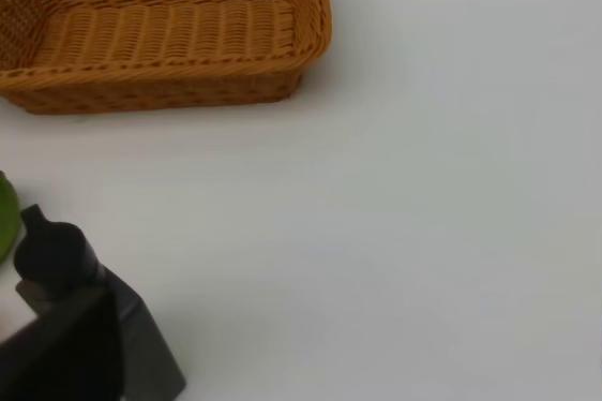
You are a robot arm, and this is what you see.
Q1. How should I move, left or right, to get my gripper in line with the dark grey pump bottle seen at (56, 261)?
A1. left

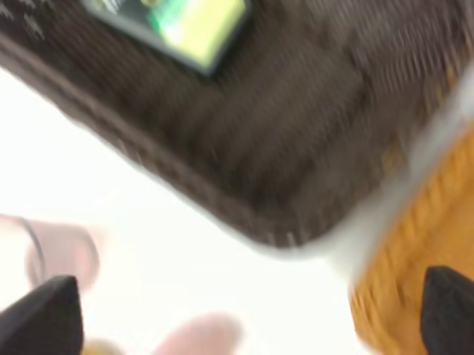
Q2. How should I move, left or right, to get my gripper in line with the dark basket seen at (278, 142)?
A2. right

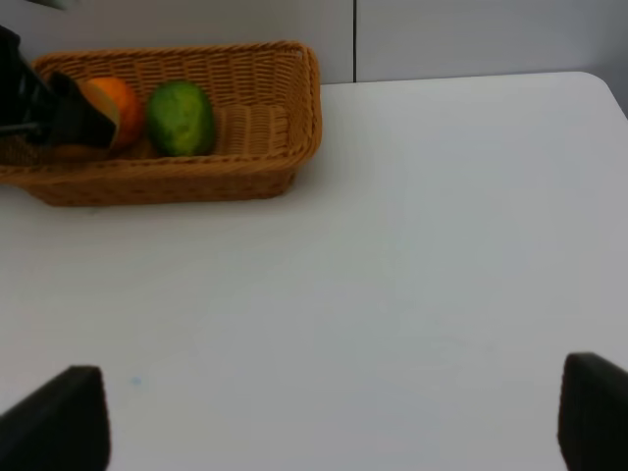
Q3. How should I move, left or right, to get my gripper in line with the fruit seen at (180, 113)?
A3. left

